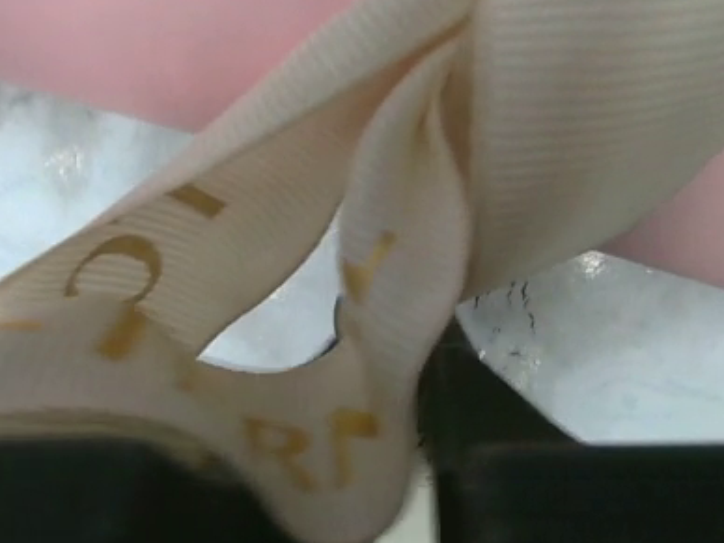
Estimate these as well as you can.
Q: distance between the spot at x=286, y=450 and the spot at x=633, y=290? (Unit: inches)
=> 3.6 in
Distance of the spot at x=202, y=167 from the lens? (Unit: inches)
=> 4.4 in
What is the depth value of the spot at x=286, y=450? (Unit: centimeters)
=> 7.8 cm
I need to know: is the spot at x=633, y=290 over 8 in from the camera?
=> no
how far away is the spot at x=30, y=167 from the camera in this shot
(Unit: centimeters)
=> 15.3 cm
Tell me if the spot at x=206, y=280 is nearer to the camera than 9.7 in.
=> yes
